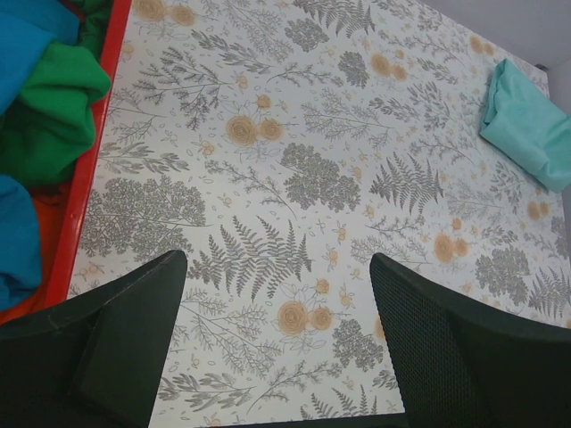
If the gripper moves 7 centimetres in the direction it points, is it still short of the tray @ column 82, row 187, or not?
Yes.
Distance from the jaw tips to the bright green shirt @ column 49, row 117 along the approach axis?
13.4 centimetres from the fingertips.
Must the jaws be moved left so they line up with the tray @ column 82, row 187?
Yes.
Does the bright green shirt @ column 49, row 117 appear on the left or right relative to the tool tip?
Should be left.
